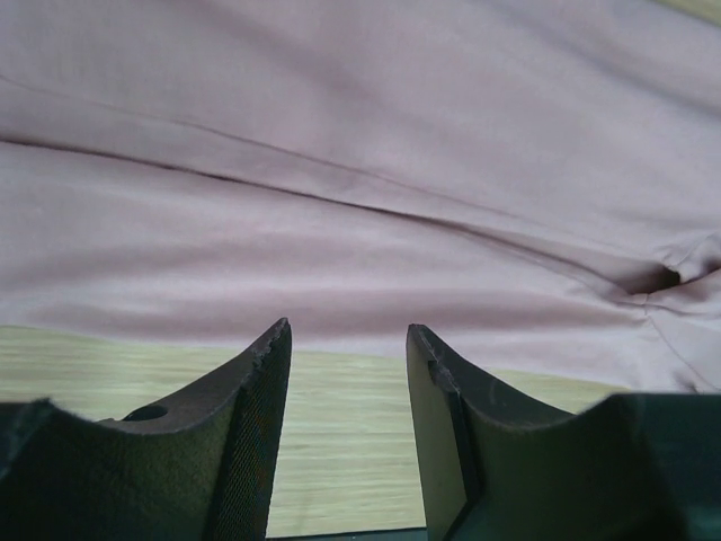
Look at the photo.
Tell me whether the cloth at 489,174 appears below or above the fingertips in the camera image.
above

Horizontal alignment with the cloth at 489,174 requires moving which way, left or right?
right

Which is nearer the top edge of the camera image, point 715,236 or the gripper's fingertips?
point 715,236

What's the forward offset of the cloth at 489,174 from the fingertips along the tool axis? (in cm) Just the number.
10.6

